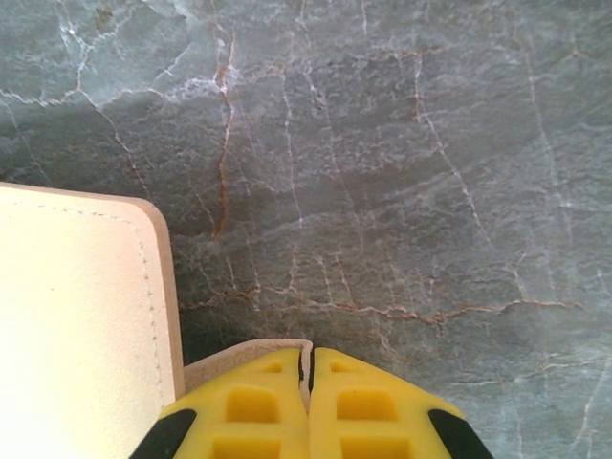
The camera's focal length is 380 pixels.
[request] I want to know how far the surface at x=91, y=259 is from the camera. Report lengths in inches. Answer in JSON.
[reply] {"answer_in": 2.9}
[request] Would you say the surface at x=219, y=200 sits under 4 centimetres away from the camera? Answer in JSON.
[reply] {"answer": false}
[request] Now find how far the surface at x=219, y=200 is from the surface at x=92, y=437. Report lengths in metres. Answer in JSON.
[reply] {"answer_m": 0.066}
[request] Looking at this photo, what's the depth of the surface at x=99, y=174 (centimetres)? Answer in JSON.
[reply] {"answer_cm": 8.5}
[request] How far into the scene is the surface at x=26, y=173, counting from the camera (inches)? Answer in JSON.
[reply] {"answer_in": 3.4}
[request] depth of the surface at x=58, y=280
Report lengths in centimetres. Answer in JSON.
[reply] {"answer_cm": 7.6}
